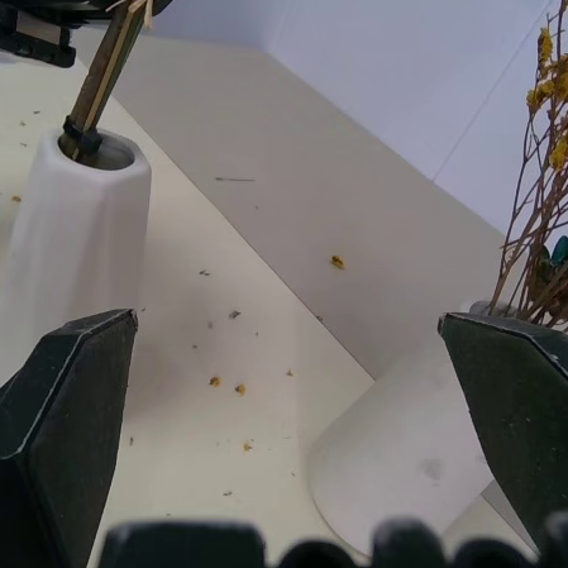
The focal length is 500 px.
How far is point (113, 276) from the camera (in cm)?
21.2
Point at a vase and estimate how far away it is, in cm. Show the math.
Position in the image: (74, 266)
Edges: (9, 248), (138, 284)
Size in the image = sqrt((138 - 9)^2 + (284 - 248)^2) = 134 px
Real size ≈ 5.7 cm
Distance from the camera = focal length * real size / size in the image = 500 * 5.7 / 134 = 21.3 cm
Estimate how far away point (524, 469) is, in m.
0.077
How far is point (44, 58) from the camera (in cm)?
20.9
